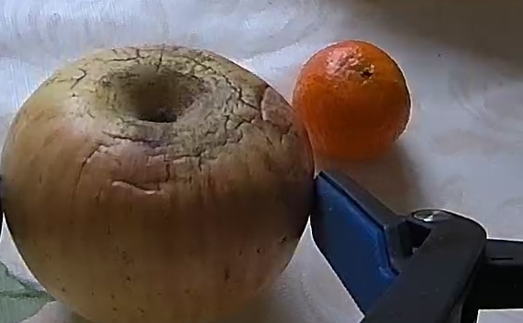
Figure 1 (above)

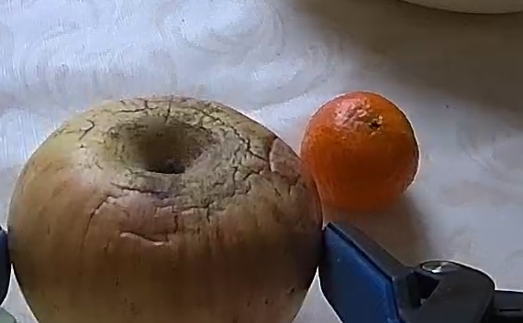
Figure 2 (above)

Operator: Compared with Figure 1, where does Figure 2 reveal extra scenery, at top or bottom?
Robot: top
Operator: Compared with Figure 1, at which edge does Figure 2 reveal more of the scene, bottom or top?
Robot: top
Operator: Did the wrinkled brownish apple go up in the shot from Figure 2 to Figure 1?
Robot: yes
